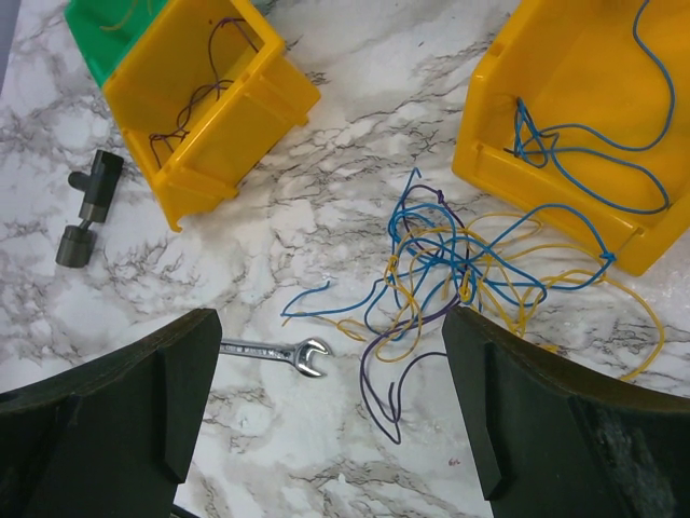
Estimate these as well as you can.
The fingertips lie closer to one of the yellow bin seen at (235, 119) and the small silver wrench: the small silver wrench.
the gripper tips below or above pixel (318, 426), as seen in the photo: Above.
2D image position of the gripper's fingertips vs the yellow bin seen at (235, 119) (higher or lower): Lower.
